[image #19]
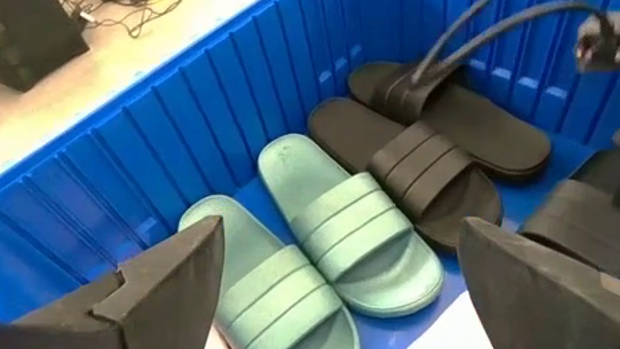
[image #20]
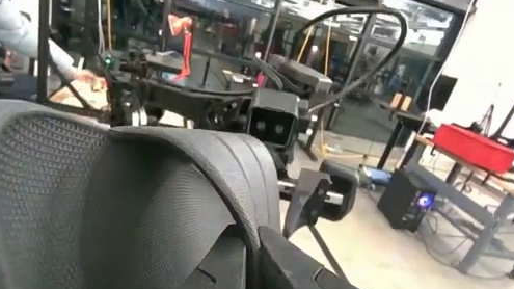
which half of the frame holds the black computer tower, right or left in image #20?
right
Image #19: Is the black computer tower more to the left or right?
left
